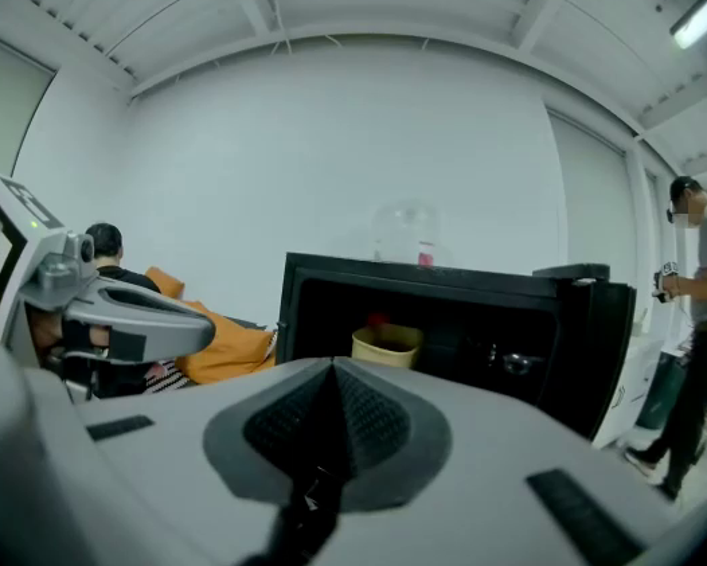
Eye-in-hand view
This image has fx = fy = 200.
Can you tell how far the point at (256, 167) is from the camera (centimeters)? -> Approximately 93.8 centimeters.
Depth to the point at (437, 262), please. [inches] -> Approximately 33.6 inches.
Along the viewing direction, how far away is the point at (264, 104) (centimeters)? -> Approximately 89.3 centimeters.
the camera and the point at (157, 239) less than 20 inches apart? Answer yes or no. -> No.
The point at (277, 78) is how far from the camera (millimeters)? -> Approximately 867 millimeters.
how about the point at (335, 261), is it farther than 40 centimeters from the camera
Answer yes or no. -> No.
